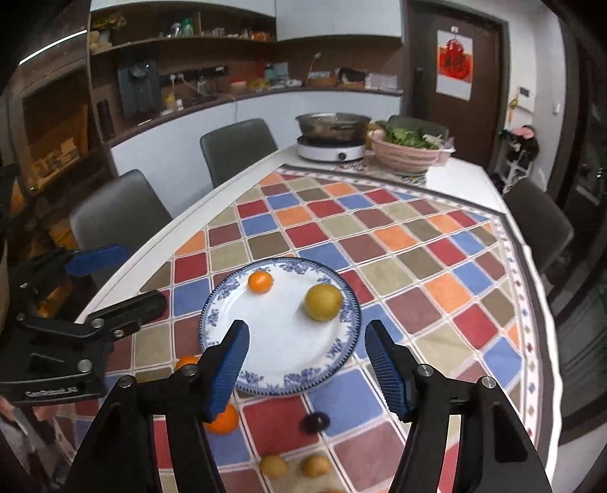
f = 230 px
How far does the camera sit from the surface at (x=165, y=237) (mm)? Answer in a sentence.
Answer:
The camera is 468 mm from the surface at (x=165, y=237).
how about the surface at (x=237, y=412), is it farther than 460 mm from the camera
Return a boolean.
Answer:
False
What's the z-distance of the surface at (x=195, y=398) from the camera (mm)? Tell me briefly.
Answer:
62 mm.
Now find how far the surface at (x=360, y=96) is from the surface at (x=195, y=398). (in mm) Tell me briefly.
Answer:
Looks like 1962 mm.
